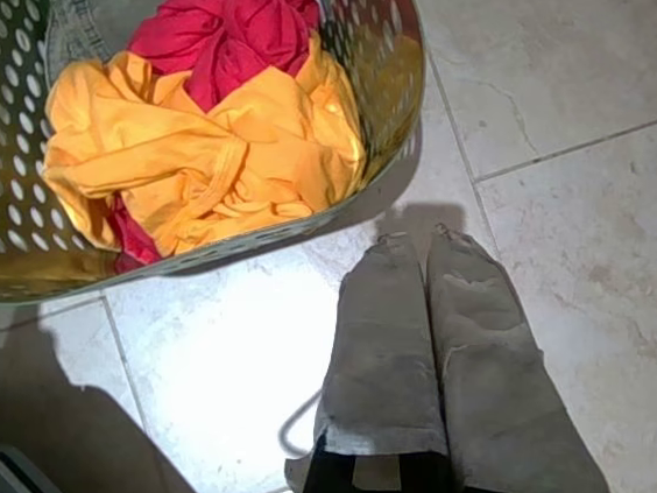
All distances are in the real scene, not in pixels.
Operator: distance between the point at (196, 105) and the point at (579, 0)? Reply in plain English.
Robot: About 0.368 m.
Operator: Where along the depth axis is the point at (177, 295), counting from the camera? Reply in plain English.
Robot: About 0.671 m from the camera.
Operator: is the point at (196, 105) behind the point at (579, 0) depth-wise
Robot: no
